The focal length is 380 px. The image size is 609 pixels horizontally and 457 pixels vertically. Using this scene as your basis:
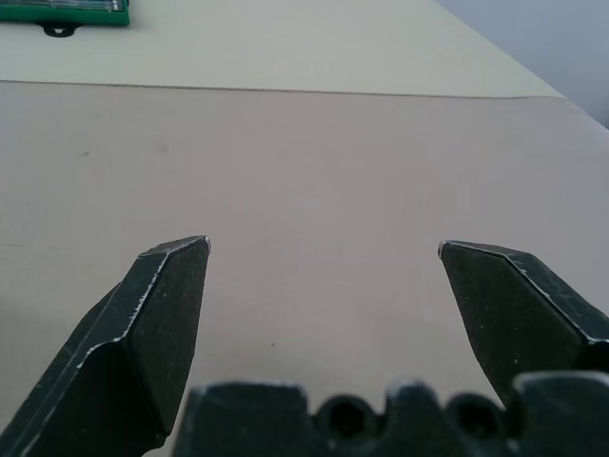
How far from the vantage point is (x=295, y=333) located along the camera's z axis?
0.14m

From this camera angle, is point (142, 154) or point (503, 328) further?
point (142, 154)

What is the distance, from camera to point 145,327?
2.40 inches

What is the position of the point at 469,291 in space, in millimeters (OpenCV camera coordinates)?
(39, 15, 88)

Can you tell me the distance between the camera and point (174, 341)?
7.2cm

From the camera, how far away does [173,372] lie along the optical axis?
0.231 feet

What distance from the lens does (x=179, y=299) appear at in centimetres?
7.6

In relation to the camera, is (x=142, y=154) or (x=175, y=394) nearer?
(x=175, y=394)

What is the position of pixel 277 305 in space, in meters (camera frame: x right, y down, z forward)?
(-0.009, 0.029, 0.141)

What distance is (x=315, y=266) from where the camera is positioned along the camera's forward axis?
0.519 feet

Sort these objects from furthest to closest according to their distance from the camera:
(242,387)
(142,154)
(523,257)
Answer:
(142,154) → (523,257) → (242,387)

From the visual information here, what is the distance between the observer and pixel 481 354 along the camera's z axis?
83 mm

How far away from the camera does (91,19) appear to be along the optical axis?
31.1cm

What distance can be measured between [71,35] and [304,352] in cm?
32.2

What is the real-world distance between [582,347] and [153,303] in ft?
0.23

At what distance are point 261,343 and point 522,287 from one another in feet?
0.28

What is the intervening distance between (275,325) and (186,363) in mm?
60

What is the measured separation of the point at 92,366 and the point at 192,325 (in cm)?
3.1

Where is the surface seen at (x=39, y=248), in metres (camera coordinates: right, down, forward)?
(-0.107, 0.009, 0.152)

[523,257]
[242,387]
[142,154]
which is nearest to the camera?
[242,387]

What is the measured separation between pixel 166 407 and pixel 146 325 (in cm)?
1.7

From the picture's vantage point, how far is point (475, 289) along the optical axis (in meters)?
0.09

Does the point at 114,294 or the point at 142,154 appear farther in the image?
the point at 142,154
